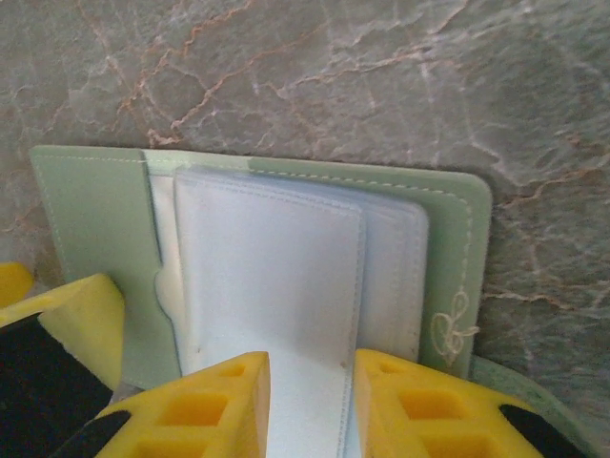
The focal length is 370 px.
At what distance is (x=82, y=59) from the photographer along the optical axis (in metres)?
0.128

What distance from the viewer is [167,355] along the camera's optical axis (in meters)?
0.144

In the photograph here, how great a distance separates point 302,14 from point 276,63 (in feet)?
0.040

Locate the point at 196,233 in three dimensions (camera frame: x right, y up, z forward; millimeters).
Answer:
(-31, -2, 105)

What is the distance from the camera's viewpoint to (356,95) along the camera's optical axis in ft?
0.268

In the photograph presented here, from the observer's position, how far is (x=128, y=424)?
61 millimetres

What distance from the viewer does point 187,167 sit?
4.33 inches

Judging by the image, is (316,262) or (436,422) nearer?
(436,422)

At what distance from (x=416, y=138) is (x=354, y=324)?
1.76 inches

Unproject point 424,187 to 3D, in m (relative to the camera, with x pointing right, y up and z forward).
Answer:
(0.025, 0.008, 0.080)

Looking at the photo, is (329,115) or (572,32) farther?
(329,115)

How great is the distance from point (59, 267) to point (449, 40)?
0.197 m

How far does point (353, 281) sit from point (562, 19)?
0.062 meters

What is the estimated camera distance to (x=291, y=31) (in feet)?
0.280

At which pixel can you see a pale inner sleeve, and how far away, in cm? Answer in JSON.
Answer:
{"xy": [267, 258], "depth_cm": 9.5}

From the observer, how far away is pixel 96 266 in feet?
0.501

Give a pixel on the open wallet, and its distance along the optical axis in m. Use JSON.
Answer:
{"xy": [90, 210], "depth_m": 0.143}

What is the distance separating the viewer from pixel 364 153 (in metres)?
0.084
